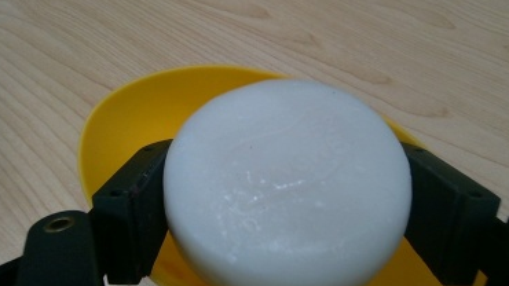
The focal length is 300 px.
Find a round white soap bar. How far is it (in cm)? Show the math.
Pixel: (288, 173)
Edge pixels: (165, 195), (410, 195)
Apparent span = 410 - 165 = 245 px
Real span ≈ 6.0 cm
Distance from the camera = focal length · real span / apparent span = 300 · 6.0 / 245 = 7.3 cm
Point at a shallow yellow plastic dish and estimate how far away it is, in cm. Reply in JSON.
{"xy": [139, 116], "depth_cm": 10.9}
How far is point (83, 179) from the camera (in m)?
0.086
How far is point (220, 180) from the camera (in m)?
0.070
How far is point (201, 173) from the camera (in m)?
0.071
